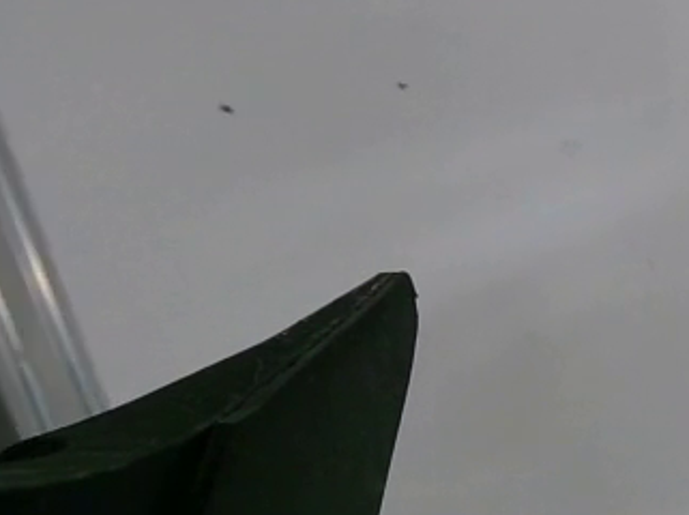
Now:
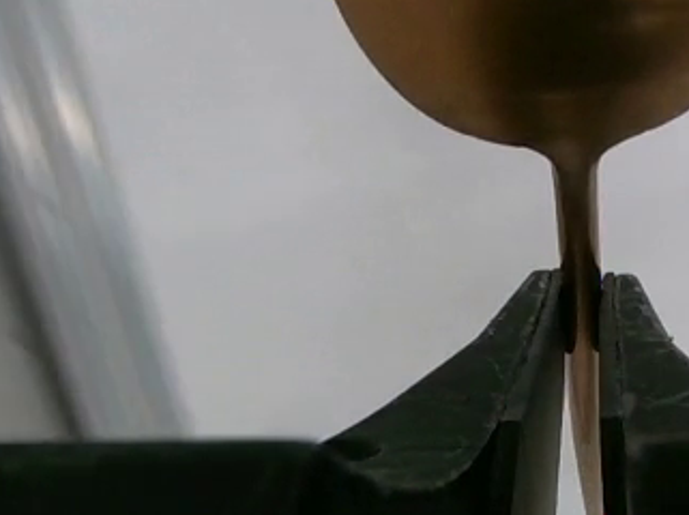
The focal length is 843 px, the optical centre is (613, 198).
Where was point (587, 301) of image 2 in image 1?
on the gripper
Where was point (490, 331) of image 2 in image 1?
on the gripper
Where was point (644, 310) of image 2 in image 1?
on the gripper
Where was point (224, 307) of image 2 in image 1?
hidden
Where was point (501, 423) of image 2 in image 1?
on the gripper
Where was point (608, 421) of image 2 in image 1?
on the gripper
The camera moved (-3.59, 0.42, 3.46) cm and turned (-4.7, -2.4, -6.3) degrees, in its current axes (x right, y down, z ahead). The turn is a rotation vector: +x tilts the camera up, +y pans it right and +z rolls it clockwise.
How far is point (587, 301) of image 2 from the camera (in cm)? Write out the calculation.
In image 1: it moves with the camera, so can't triangulate
Estimated depth ~ 13.5 cm
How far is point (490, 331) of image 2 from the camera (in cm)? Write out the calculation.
In image 1: it moves with the camera, so can't triangulate
Estimated depth ~ 11.1 cm
